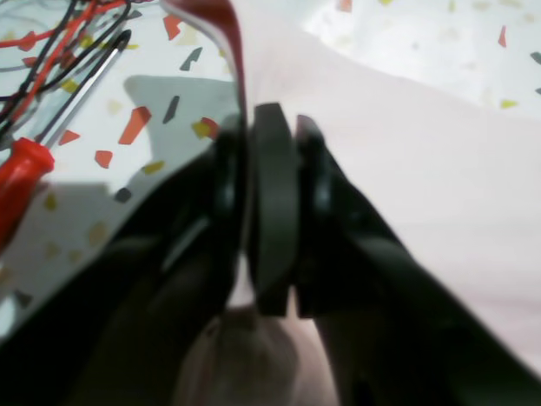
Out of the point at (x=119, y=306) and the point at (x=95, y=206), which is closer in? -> The point at (x=119, y=306).
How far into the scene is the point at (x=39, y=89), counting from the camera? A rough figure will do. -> 21 cm.
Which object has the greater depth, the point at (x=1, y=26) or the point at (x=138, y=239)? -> The point at (x=1, y=26).
